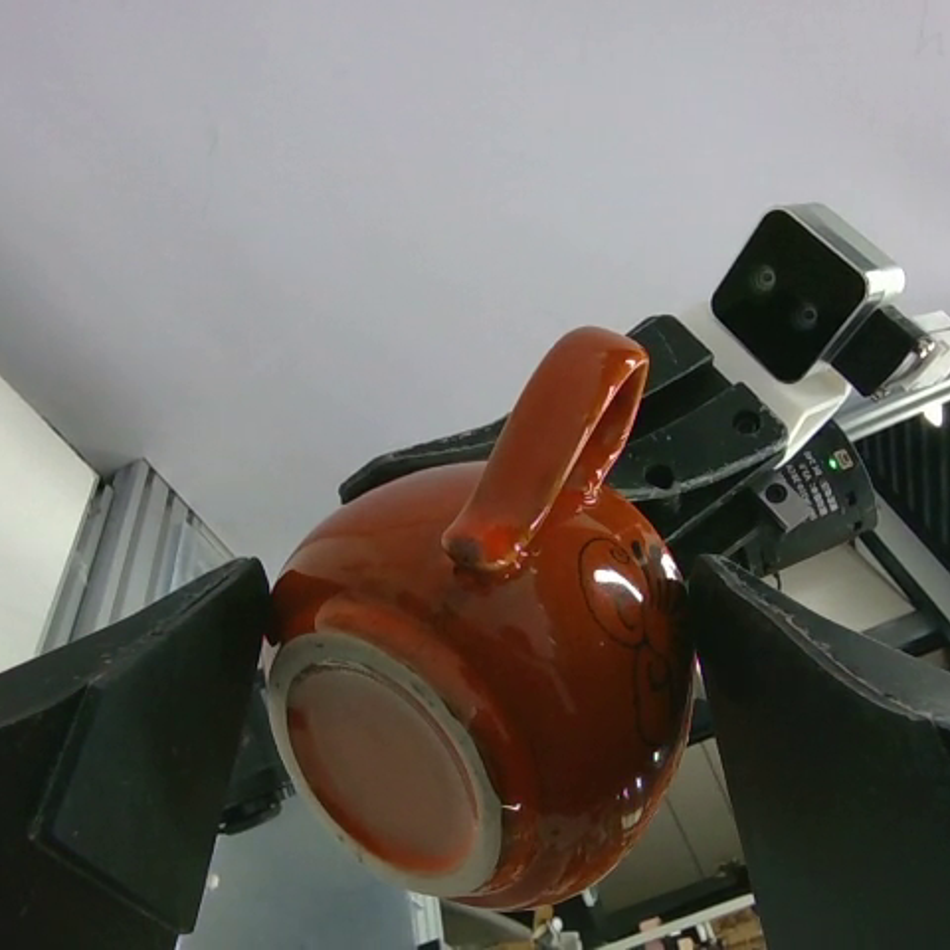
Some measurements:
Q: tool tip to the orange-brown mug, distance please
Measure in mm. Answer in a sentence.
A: Measured at the fingertips, my distance to the orange-brown mug is 37 millimetres.
